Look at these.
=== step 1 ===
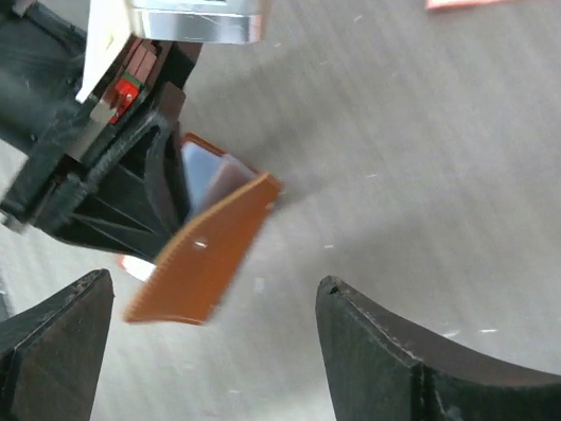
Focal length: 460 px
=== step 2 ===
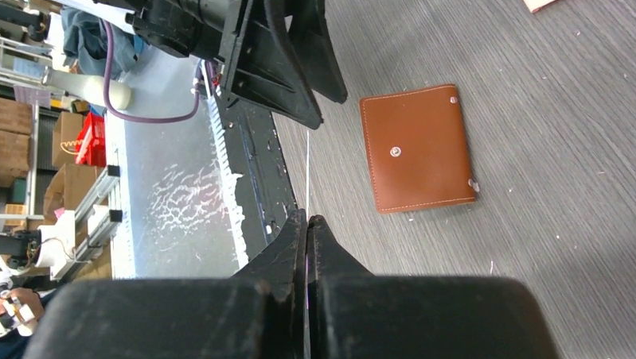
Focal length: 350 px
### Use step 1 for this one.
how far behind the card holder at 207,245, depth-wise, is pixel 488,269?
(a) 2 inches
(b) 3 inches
(a) 2 inches

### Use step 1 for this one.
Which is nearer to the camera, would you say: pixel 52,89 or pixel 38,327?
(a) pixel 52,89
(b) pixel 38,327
(b) pixel 38,327

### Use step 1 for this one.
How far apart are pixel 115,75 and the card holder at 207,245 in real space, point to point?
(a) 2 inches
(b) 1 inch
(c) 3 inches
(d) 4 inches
(d) 4 inches

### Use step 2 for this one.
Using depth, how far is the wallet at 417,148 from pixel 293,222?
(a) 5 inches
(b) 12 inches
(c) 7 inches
(c) 7 inches

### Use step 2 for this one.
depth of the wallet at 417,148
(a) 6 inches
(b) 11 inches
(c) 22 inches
(b) 11 inches

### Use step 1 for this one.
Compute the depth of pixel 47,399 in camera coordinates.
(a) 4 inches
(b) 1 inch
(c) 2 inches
(a) 4 inches

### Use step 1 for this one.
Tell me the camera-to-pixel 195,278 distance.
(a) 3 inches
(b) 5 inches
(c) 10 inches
(c) 10 inches

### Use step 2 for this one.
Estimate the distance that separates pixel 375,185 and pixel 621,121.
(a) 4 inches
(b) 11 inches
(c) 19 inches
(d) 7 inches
(d) 7 inches

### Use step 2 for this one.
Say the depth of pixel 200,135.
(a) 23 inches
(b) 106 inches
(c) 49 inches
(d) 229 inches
(a) 23 inches

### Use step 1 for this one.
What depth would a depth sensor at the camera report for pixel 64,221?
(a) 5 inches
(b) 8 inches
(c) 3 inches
(b) 8 inches

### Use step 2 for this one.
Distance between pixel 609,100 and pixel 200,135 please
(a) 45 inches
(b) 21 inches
(b) 21 inches

